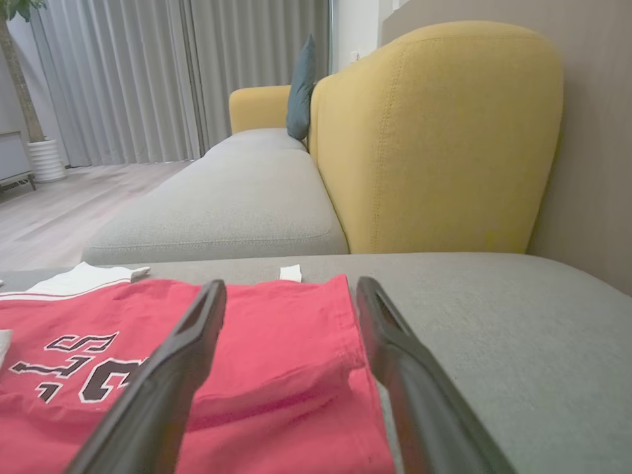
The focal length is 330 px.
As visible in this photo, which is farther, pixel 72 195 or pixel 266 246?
pixel 72 195

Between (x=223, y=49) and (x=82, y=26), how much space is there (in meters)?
1.41

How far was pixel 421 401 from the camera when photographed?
6.8 cm

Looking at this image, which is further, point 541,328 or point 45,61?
point 45,61

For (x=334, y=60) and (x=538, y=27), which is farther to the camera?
(x=334, y=60)

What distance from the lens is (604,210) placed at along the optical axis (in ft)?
1.62

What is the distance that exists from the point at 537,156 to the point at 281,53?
3.42 m

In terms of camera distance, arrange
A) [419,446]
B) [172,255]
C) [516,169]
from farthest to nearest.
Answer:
[172,255] > [516,169] > [419,446]

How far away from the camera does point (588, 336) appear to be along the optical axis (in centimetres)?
30.3

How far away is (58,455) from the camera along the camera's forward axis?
165mm

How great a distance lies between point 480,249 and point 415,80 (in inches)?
11.97

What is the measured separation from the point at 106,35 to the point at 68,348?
404.2cm

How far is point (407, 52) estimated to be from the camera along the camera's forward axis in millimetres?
512

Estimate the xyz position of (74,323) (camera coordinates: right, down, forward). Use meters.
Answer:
(-0.241, 0.086, 0.295)

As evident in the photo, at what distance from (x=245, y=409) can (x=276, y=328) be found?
0.11 m

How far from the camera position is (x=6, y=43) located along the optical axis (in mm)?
2560

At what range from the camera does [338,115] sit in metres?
0.89

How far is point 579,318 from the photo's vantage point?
1.084ft

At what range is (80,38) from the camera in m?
3.14

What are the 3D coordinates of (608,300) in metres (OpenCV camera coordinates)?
(0.324, 0.071, 0.373)

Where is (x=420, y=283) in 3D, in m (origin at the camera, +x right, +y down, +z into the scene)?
(0.119, 0.054, 0.383)

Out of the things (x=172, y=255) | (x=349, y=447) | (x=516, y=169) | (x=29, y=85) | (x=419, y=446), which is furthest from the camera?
(x=29, y=85)

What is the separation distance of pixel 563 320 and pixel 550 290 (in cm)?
6.7
